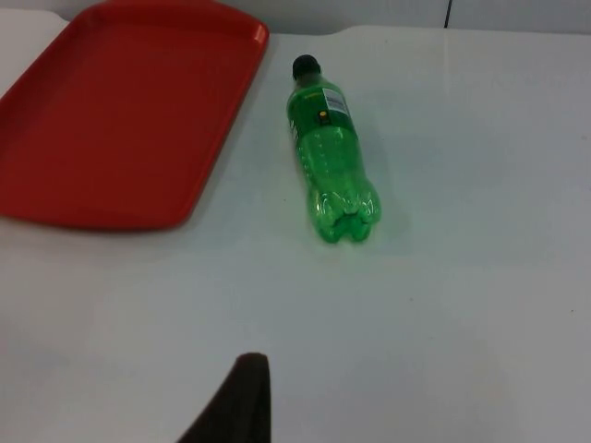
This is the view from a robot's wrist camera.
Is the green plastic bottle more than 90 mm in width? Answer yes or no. No
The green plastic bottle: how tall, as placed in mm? 59
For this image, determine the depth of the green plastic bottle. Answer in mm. 465
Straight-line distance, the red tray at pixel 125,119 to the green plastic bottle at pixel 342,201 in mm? 281
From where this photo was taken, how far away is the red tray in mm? 608
